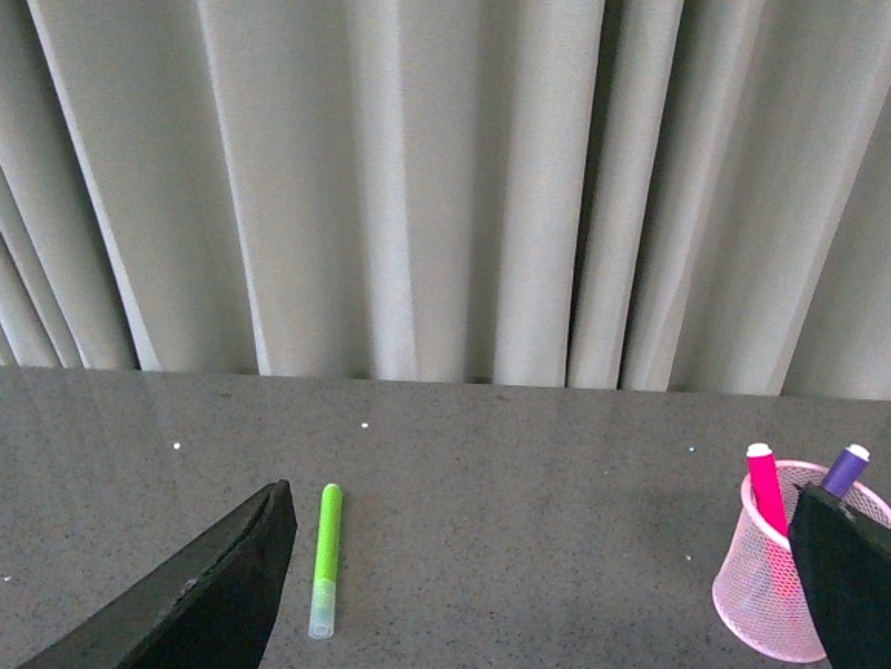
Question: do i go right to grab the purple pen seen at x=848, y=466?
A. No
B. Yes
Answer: B

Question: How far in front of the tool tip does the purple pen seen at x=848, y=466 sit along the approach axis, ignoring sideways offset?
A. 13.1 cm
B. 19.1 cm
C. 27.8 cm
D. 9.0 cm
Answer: B

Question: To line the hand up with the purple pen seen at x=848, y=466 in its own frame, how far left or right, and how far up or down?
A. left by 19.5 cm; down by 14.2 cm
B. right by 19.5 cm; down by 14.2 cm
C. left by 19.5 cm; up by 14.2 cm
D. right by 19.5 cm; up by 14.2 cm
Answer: B

